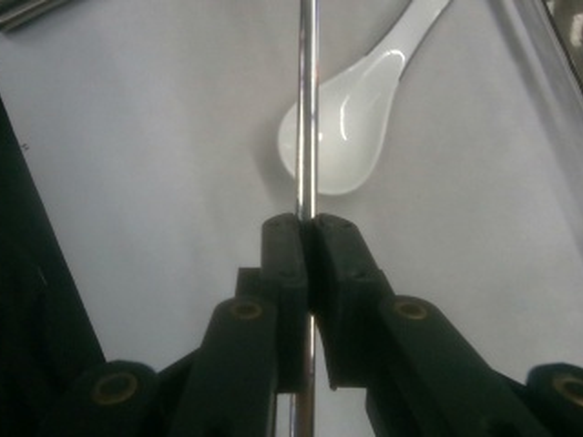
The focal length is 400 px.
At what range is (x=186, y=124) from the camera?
170 mm

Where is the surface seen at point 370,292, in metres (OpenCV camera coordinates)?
(0.014, 0.013, 0.069)

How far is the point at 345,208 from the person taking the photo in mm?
180

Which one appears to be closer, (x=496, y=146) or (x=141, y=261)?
(x=141, y=261)

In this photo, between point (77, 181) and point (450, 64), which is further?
point (450, 64)

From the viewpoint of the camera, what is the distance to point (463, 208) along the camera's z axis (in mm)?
189

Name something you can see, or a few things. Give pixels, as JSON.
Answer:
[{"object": "thin polished steel chopstick", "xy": [305, 101]}]

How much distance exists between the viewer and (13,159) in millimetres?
213

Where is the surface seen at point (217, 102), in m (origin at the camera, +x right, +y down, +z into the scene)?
(-0.033, -0.051, 0.173)

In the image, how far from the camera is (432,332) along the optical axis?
60 mm

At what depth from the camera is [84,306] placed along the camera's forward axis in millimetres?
159

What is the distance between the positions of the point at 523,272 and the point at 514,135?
6.5 centimetres

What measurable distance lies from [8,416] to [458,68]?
287 mm

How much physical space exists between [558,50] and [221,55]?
6.46 inches

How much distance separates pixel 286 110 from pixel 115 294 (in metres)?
0.109

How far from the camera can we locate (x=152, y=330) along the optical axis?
0.537 feet

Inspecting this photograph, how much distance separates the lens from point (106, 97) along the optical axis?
16.5 cm
